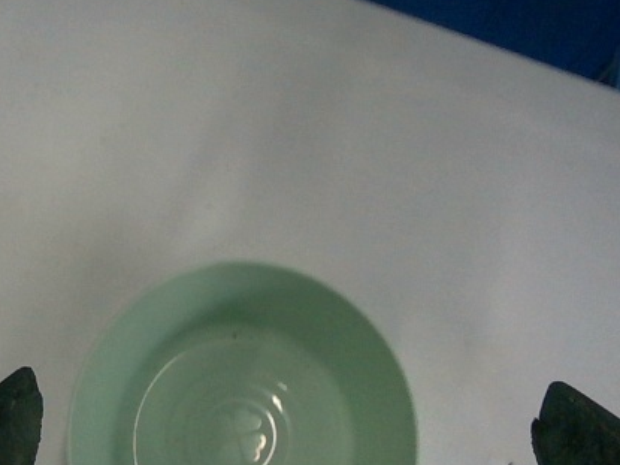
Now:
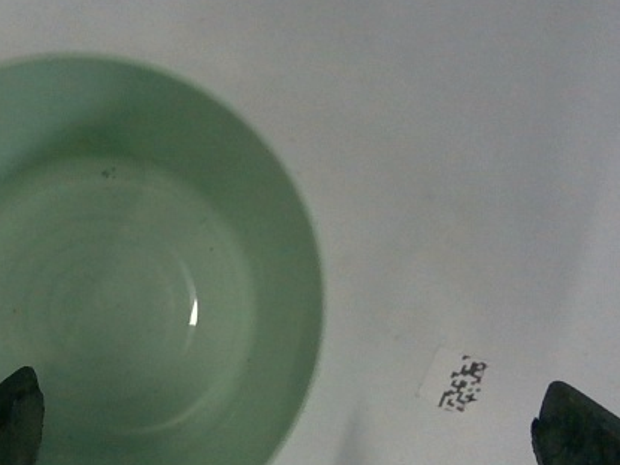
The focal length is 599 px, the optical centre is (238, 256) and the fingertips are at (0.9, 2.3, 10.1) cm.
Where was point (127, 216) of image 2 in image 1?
[251, 364]
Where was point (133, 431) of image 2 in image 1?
out of view
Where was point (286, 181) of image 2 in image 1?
[367, 325]
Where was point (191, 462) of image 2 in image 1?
out of view
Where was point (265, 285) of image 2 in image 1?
[360, 410]
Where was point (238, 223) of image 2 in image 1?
[333, 362]
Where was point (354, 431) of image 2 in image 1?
out of view
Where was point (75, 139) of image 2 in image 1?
[212, 313]
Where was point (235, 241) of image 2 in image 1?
[332, 376]
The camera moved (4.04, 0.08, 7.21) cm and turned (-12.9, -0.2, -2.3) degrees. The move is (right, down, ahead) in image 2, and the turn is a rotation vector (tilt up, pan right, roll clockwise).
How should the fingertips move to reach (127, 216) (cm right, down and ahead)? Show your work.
Same point in image 1: (251, 364)
Lens distortion: small
Without the rotation = (251, 364) rotated by (12.9, 0.2, 2.3) degrees = (251, 228)
Parallax in x = 251 − 127 = 124 px
Pixels from centre = 251 − 238 = 13 px
Depth = (focal length × move right − pixels from centre × move ahead) ÷ parallax = (599 × 4.04 − 13 × 7.21) ÷ 124 = (2419.96 − 93.73) ÷ 124 = 2326.23 ÷ 124 = 18.8 cm
Right of the camera = (x − centre x) × depth ÷ focal length = (127 − 238) × 18.8 ÷ 599 = -3.5 cm
Down from the camera = (y − centre y) × depth ÷ focal length = (216 − 256) × 18.8 ÷ 599 = -1.3 cm
Offset = (right, down, depth) − fingertips = (-3.5, -1.3, 18.8) − (0.9, 2.3, 10.1) = (-4.4, -3.6, 8.7) cm
Between the fingers? no
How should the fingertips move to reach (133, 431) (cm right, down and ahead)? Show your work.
Same point in image 1: out of view, so can't triangulate
Depth ≈ 17.5 cm
Right of the camera = (x − centre x) × depth ÷ focal length = (133 − 238) × 17.5 ÷ 599 = -3.1 cm
Down from the camera = (y − centre y) × depth ÷ focal length = (431 − 256) × 17.5 ÷ 599 = 5.1 cm
Offset = (right, down, depth) − fingertips = (-3.1, 5.1, 17.5) − (0.9, 2.3, 10.1) = (-4.0, 2.8, 7.4) cm
Between the fingers? no
